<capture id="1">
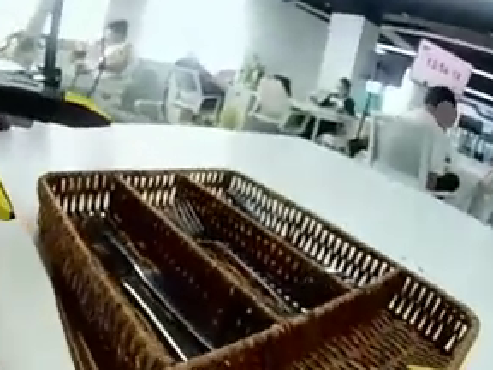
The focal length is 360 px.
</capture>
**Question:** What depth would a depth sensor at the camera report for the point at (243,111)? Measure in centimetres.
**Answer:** around 341.0cm

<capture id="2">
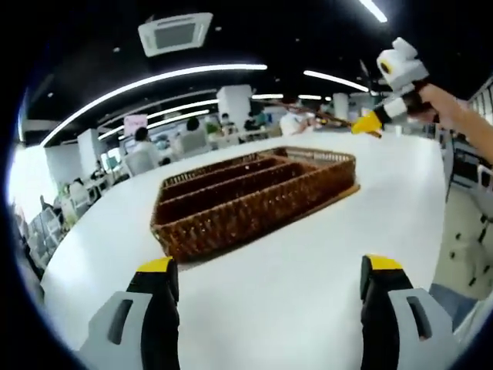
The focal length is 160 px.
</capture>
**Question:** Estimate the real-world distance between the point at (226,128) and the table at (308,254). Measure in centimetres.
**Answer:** around 307.4cm

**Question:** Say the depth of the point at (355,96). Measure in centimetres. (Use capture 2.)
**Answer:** around 384.3cm

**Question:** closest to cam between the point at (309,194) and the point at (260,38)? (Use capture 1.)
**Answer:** the point at (309,194)

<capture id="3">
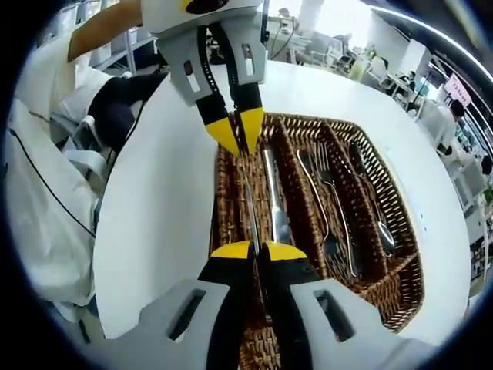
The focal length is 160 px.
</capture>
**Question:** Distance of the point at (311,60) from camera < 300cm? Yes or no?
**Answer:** yes

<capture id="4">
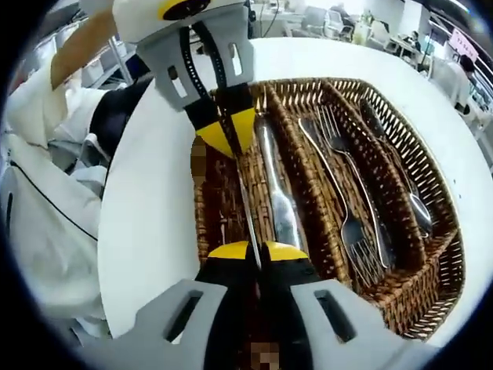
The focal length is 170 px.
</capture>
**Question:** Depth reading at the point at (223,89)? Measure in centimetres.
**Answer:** around 10.8cm

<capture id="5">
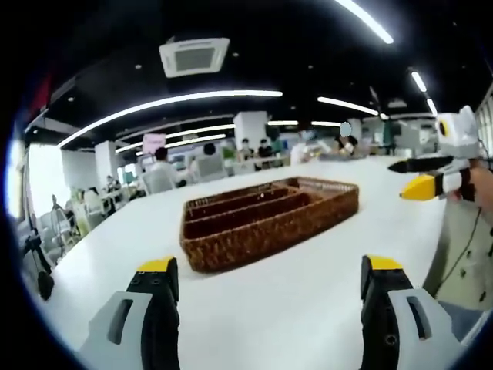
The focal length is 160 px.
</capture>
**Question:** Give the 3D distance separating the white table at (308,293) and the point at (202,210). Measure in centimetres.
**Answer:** around 27.4cm

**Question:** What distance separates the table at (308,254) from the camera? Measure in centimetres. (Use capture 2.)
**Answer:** around 15.0cm

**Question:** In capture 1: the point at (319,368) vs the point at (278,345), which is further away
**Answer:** the point at (319,368)

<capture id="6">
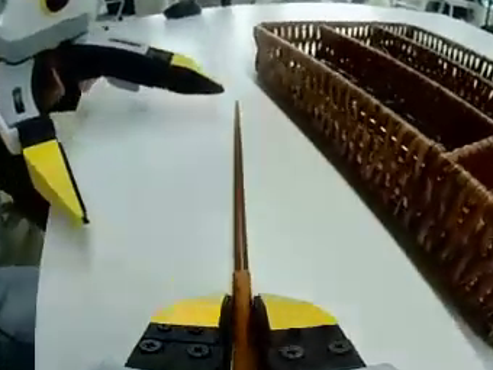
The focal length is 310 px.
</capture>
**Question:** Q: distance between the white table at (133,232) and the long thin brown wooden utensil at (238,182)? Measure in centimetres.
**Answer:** around 6.8cm

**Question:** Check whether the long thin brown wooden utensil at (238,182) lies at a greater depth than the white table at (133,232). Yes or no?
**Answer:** yes

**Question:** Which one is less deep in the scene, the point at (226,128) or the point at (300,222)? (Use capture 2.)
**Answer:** the point at (300,222)

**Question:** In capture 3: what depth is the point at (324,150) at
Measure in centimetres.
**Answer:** around 24.7cm

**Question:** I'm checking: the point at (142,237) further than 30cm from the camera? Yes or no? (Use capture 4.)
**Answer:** no

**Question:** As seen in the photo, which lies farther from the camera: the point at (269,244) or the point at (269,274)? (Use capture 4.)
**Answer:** the point at (269,244)

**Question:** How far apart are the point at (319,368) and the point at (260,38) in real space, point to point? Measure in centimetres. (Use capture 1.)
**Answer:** around 467.1cm

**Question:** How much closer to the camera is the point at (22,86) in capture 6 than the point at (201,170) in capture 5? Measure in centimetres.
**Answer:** 212.6cm

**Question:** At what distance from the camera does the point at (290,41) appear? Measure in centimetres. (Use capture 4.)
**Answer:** around 38.9cm

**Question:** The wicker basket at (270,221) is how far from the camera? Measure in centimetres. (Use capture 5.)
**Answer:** around 21.9cm

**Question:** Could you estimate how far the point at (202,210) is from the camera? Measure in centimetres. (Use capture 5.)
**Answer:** around 33.8cm

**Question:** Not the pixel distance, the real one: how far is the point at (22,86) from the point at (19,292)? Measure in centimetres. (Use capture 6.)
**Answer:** around 29.9cm

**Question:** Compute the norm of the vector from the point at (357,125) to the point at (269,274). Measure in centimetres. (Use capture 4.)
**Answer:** around 16.8cm

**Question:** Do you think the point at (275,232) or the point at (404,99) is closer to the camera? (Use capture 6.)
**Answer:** the point at (275,232)

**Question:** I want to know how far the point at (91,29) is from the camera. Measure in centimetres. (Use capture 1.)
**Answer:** around 306.6cm

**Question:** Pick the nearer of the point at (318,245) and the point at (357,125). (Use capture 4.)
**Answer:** the point at (318,245)

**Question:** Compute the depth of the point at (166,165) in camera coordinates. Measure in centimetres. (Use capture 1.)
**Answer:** around 61.4cm

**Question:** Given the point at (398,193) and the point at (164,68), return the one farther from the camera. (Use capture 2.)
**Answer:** the point at (164,68)

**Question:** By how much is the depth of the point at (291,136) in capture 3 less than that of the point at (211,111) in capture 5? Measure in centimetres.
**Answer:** 364.6cm

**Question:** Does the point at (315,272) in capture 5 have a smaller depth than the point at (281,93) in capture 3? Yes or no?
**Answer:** yes

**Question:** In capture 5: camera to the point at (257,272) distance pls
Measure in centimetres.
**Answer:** around 18.5cm

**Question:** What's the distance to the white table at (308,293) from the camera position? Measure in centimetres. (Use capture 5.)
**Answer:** around 13.9cm

